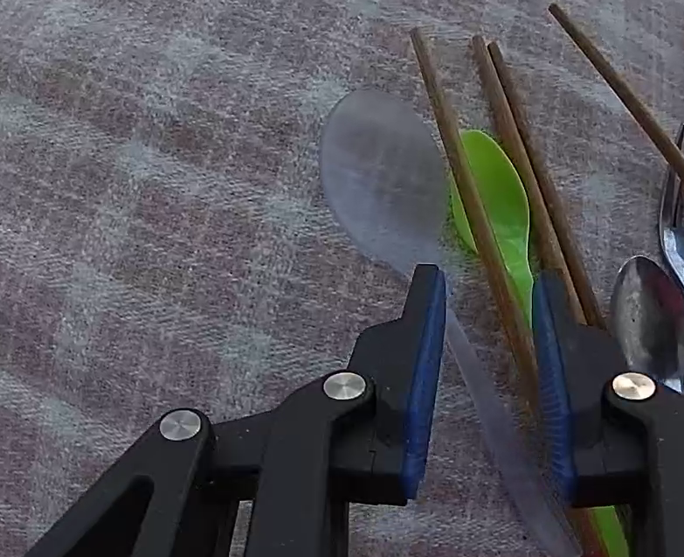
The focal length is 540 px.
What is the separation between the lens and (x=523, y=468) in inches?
5.92

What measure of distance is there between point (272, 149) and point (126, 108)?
0.160 feet

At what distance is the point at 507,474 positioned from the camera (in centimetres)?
14.9

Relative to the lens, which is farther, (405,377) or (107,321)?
(107,321)

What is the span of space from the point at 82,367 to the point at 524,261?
13.4 centimetres

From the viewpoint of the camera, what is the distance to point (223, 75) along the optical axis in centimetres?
15.8

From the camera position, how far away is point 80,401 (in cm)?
13.9

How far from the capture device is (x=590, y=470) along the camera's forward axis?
0.221 ft

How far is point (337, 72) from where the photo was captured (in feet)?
0.533

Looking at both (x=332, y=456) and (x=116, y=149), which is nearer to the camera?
(x=332, y=456)

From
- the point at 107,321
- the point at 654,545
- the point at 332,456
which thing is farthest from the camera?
the point at 107,321

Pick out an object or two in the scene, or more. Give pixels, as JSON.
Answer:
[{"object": "clear spoon", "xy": [387, 176]}]

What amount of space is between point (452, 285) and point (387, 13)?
94 millimetres

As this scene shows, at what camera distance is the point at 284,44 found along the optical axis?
0.162 meters

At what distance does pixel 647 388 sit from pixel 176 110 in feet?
0.469

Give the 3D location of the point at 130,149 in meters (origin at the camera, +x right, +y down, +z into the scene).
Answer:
(-0.065, -0.034, 0.151)

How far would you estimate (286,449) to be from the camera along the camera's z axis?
77 millimetres

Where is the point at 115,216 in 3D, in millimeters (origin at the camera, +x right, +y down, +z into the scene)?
(-67, -14, 148)
